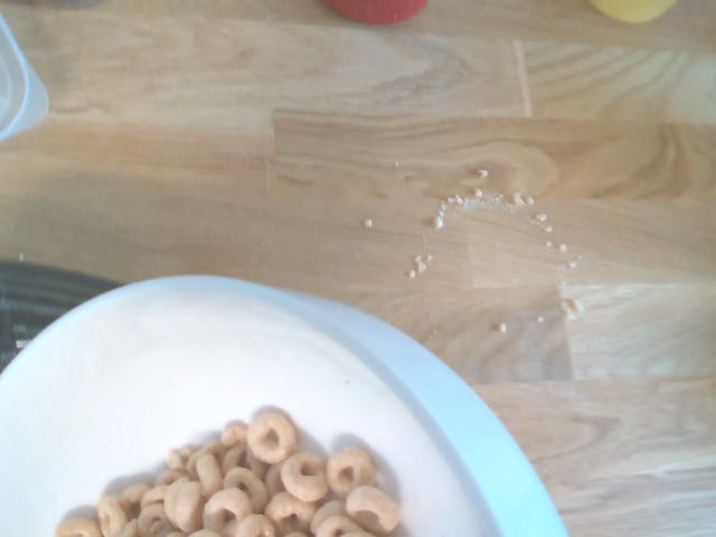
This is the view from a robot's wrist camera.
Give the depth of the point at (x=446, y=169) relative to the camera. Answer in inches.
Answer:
Around 14.4 inches.
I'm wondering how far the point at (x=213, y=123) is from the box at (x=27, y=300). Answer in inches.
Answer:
Around 5.1 inches.
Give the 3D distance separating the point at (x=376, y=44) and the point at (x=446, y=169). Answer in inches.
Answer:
Around 3.2 inches.
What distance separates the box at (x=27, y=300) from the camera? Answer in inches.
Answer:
Around 10.0 inches.
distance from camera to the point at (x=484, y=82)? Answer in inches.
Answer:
Around 15.3 inches.
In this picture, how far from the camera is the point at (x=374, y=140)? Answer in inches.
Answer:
Around 14.2 inches.
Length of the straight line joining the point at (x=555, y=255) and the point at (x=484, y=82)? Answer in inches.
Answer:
Around 4.2 inches.
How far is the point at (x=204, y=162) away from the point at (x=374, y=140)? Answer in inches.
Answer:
Around 3.5 inches.
